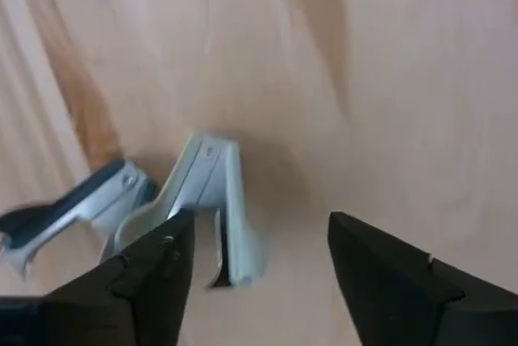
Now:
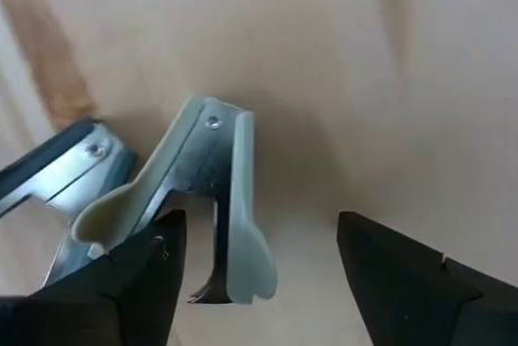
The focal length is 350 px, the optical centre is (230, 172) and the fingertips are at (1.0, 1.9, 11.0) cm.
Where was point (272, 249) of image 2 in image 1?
[264, 244]
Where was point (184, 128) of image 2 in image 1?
[189, 158]
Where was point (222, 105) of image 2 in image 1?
[217, 143]
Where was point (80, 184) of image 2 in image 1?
[114, 207]
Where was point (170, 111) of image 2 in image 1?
[178, 148]
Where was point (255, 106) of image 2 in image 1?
[239, 139]
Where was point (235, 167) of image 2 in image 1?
[228, 184]
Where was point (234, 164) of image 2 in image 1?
[227, 181]
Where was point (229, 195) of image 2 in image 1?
[227, 206]
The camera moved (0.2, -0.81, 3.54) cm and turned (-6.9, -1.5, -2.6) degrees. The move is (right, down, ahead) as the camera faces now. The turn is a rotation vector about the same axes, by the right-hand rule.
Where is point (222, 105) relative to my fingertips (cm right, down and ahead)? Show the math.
Match in image 1: (217, 143)
Lens distortion: small
Without the rotation = (217, 143) rotated by (6.9, 1.5, 2.6) degrees = (228, 100)
Disparity in x = 228 - 222 = 6 px, too small to triangulate
Depth by eye: about 9.9 cm
Right of the camera = (x - centre x) * depth / focal length = (222 - 230) * 9.9 / 350 = -0.2 cm
Down from the camera = (y - centre y) * depth / focal length = (105 - 172) * 9.9 / 350 = -1.9 cm
Offset = (right, down, depth) - fingertips = (-0.2, -1.9, 9.9) - (1.0, 1.9, 11.0) = (-1.2, -3.8, -1.1) cm
Would closing now pinch that exact spot? no
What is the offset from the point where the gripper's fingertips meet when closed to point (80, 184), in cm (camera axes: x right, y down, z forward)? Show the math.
Match in image 1: (114, 207)
Lens distortion: small
Without the rotation = (114, 207) rotated by (6.9, 1.5, 2.6) degrees = (124, 160)
Disparity in x = 124 - 80 = 44 px
Pixels from centre = 124 - 230 = -106 px
Depth = (focal length * move right - pixels from centre * move ahead) / disparity = (350 * 0.2 - (-106) * 3.54) / 44 = (70 - (-375.24)) / 44 = 445.24 / 44 = 10.1 cm
Right of the camera = (x - centre x) * depth / focal length = (80 - 230) * 10.1 / 350 = -4.3 cm
Down from the camera = (y - centre y) * depth / focal length = (184 - 172) * 10.1 / 350 = 0.3 cm
Offset = (right, down, depth) - fingertips = (-4.3, 0.3, 10.1) - (1.0, 1.9, 11.0) = (-5.3, -1.6, -0.9) cm
Would closing now pinch that exact spot? no
